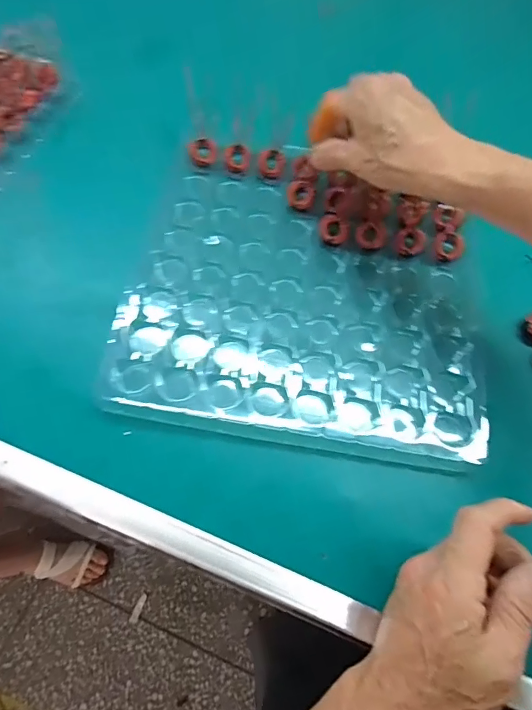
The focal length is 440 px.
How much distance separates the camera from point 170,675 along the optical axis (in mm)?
846

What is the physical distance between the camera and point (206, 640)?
0.871 metres

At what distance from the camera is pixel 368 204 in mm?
397

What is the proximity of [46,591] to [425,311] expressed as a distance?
947mm

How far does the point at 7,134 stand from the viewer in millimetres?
421

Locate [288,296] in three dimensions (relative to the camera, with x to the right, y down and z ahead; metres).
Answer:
(0.019, -0.050, 0.372)

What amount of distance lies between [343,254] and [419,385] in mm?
134

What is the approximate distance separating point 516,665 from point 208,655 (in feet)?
2.688

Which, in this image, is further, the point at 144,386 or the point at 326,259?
the point at 326,259

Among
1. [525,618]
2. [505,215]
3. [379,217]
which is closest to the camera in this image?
[525,618]

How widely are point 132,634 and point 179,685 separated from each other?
0.132 meters

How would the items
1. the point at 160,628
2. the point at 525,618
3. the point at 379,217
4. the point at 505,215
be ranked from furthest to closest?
the point at 160,628
the point at 379,217
the point at 505,215
the point at 525,618

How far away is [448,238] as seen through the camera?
0.387 meters

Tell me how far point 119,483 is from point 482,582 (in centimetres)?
23.0

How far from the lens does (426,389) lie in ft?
1.094

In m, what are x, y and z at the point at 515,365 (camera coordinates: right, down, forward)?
(0.208, 0.008, 0.362)

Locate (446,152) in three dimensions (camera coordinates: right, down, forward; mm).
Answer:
(118, -133, 285)

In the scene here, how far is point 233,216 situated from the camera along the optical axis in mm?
402

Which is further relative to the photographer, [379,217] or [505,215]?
[379,217]

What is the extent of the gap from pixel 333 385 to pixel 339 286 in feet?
0.309

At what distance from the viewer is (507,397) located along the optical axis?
0.360m

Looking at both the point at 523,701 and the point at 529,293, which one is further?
the point at 529,293

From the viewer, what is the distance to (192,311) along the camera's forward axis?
35.3 cm
